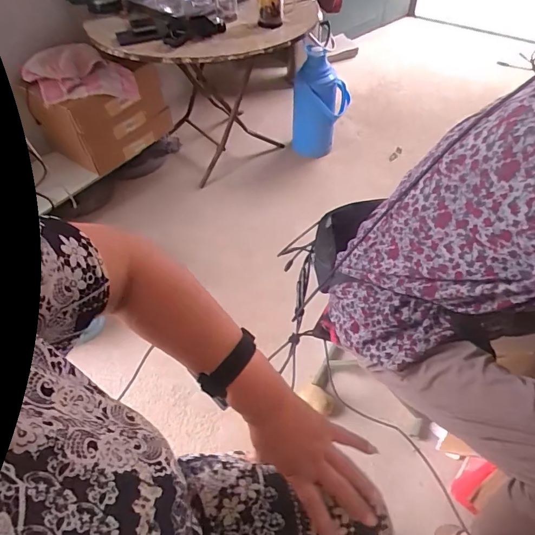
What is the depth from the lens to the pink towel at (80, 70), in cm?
139.3
